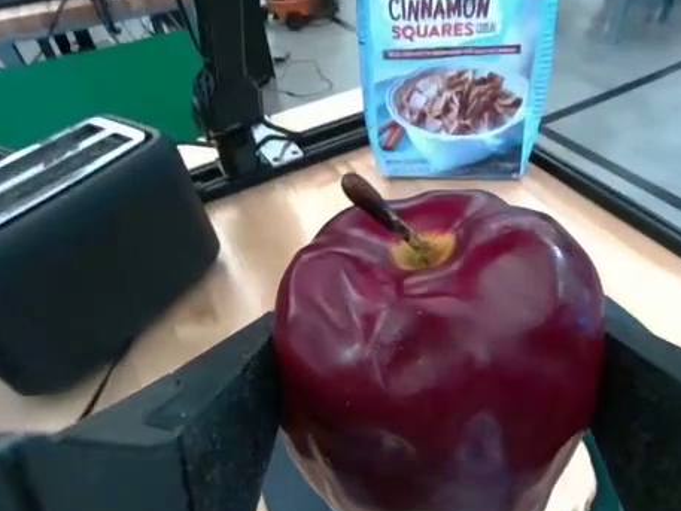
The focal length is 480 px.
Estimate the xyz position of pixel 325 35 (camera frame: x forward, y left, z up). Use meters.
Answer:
(3.896, 0.113, 1.774)

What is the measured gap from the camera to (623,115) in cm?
249.2

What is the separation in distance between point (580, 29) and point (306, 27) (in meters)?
2.174

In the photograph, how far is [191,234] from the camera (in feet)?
1.797

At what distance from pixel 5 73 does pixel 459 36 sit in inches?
65.83

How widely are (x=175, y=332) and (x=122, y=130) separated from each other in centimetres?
21.9

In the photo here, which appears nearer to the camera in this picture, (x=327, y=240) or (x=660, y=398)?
(x=660, y=398)

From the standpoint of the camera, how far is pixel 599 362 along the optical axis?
82mm

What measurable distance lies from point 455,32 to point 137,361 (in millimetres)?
511

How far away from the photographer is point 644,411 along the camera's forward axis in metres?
0.073

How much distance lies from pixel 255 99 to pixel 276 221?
0.160 metres

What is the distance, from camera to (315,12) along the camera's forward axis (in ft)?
13.770

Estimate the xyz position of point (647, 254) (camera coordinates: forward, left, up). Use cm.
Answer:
(53.3, -35.6, 0.2)

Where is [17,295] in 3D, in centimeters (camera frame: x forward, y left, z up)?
(42.1, 26.7, -3.3)

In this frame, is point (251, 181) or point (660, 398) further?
point (251, 181)

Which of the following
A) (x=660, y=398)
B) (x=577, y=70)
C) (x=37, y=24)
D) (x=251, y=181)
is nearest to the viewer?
(x=660, y=398)

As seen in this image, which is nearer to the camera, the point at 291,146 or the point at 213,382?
the point at 213,382

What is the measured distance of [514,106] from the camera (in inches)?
24.44

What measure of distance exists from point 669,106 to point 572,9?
5.492ft

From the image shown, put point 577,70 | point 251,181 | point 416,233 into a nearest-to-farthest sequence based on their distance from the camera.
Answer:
point 416,233
point 251,181
point 577,70

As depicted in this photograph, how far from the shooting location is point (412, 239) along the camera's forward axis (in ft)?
0.317

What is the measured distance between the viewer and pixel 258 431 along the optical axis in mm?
82

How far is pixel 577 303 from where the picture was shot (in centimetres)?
8.0
